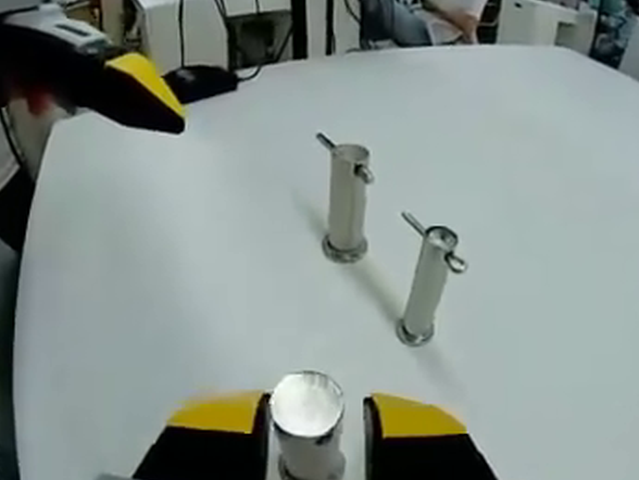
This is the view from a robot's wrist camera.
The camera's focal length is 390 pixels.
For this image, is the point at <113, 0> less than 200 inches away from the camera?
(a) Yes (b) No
a
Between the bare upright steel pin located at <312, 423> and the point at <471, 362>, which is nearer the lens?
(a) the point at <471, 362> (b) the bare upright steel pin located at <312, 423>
b
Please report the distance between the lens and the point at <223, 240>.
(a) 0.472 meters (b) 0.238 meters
b
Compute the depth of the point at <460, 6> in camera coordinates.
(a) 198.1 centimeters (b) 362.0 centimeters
a
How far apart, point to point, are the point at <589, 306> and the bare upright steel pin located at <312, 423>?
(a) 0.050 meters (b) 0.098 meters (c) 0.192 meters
c
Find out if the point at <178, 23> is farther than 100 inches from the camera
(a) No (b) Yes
a
